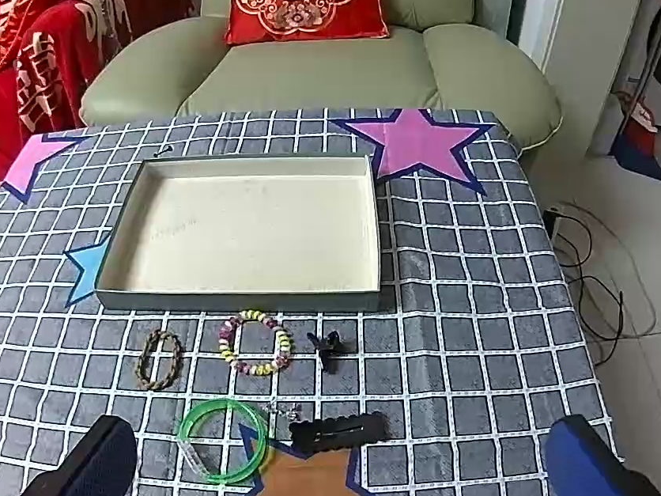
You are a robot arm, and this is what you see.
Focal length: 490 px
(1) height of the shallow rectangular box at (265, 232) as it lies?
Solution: 3.2 cm
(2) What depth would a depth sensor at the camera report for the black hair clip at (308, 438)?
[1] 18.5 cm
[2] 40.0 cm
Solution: [2]
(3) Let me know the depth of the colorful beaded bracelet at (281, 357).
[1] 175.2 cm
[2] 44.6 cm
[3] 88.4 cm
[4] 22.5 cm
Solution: [2]
